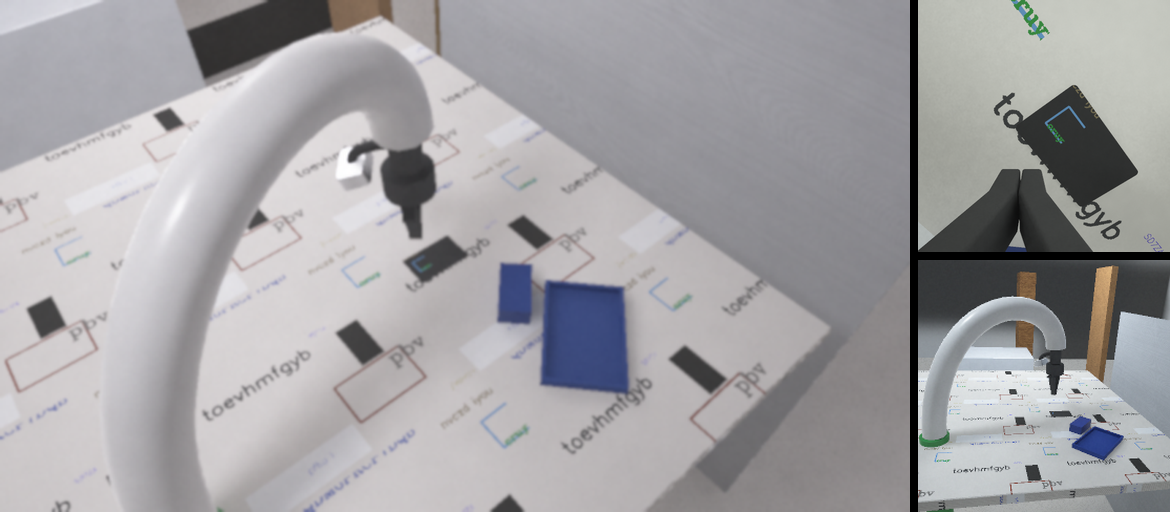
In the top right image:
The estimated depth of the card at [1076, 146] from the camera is 21 cm.
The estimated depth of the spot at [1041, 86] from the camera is 19 cm.
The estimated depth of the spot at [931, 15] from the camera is 18 cm.
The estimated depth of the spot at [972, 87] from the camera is 19 cm.
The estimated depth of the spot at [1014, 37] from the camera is 18 cm.
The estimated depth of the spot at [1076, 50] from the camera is 18 cm.
